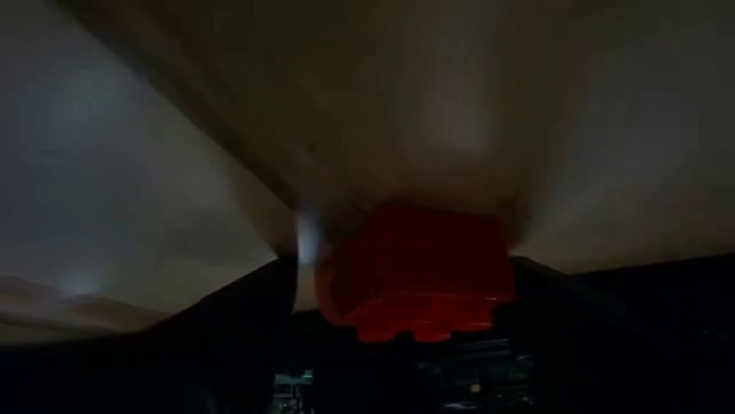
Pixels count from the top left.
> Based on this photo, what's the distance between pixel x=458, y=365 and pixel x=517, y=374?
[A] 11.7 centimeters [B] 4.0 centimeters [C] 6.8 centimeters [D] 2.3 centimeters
D
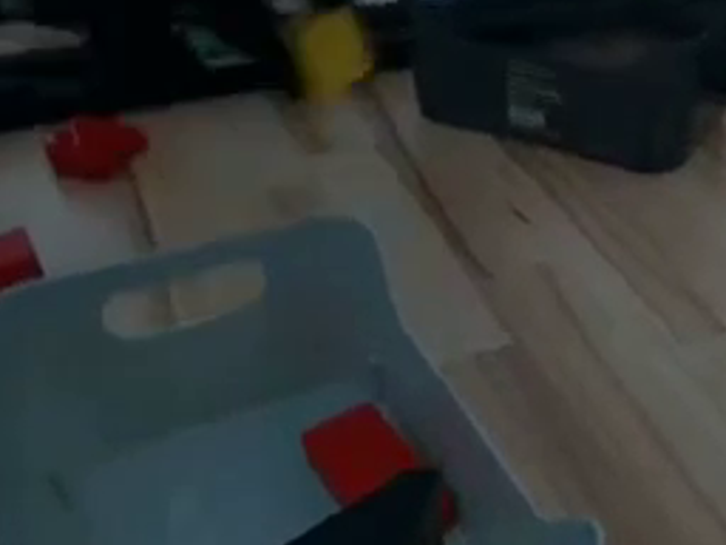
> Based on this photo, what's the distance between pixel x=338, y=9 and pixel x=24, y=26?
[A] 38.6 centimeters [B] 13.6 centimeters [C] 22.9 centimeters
A
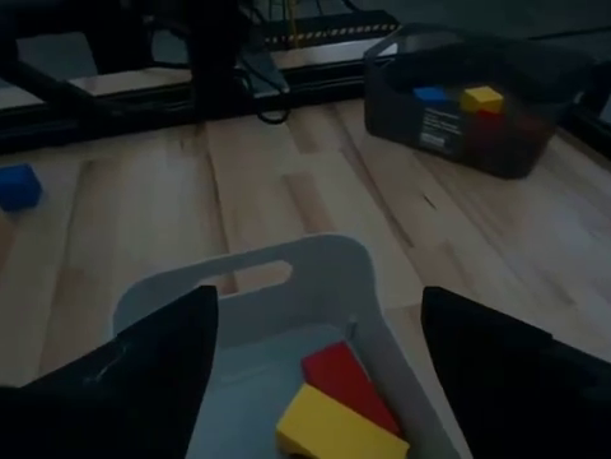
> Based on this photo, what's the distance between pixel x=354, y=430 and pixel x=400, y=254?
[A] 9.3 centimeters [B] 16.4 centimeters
B
